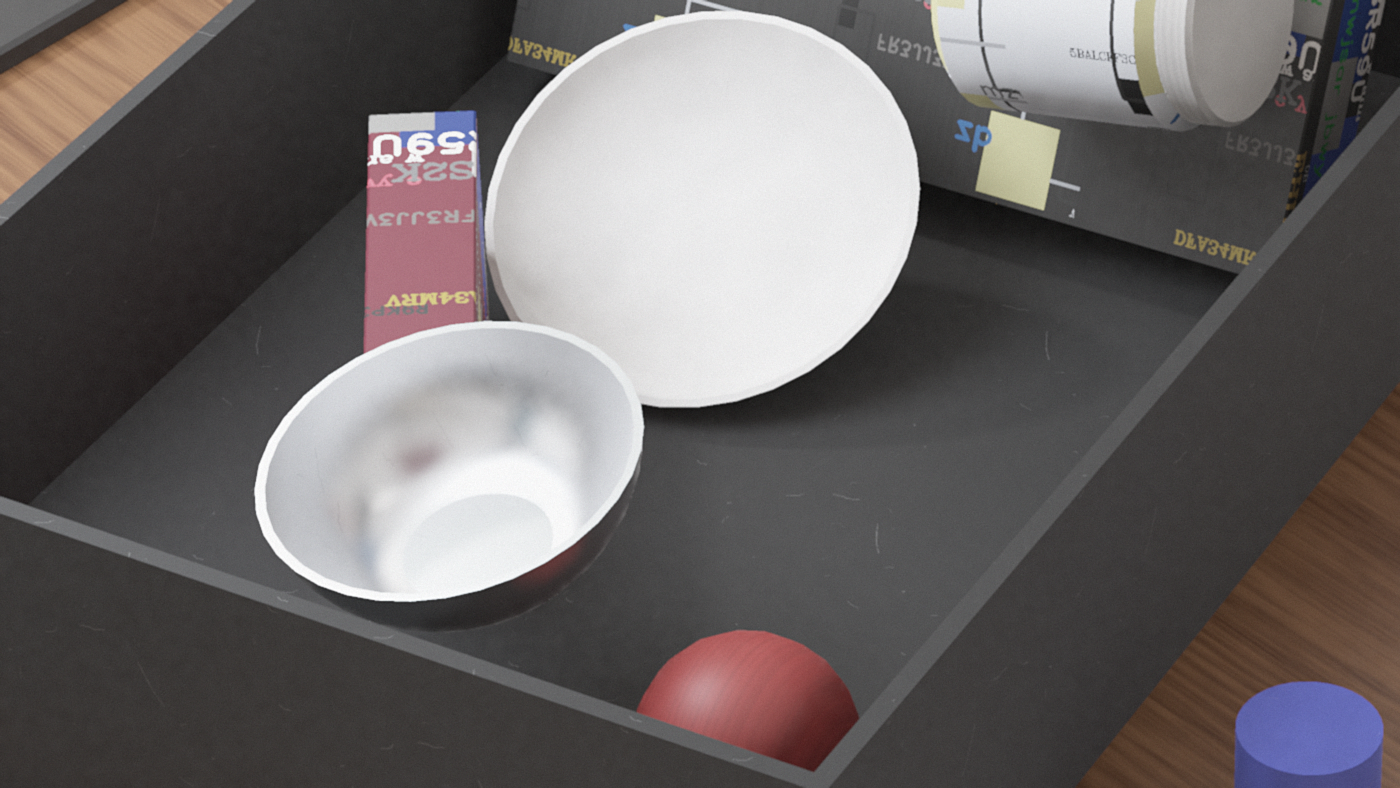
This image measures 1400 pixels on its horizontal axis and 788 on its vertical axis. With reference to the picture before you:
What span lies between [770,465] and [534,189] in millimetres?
152

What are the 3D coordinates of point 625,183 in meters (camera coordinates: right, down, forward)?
(-0.027, -0.077, 2.275)

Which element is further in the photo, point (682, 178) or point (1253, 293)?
point (682, 178)

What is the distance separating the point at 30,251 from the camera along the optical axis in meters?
2.137

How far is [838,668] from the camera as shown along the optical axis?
82.42 inches

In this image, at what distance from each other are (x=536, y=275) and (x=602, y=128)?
64 millimetres

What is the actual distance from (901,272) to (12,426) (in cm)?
33.9

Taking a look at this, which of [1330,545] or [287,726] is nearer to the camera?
[287,726]

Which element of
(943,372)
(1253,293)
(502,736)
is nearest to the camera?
(502,736)

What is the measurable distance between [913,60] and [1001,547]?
0.731ft

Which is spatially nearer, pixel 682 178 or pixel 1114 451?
pixel 1114 451

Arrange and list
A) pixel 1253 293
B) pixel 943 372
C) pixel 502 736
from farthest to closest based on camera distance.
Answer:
1. pixel 943 372
2. pixel 1253 293
3. pixel 502 736

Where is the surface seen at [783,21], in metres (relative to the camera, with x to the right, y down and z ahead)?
(0.030, -0.135, 2.257)

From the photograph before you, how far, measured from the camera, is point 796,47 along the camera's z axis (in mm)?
2259

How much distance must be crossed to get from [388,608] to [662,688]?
0.091 metres

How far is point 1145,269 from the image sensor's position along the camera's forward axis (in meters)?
2.275

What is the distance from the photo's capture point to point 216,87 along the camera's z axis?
7.274ft

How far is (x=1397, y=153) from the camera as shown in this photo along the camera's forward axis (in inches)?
84.67

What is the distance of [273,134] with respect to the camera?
2.262 metres

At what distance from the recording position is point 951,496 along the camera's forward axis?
2.168 metres

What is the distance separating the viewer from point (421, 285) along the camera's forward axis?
83.44 inches

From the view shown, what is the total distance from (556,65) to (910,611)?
330mm

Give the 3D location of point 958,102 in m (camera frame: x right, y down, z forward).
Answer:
(0.094, -0.106, 2.274)
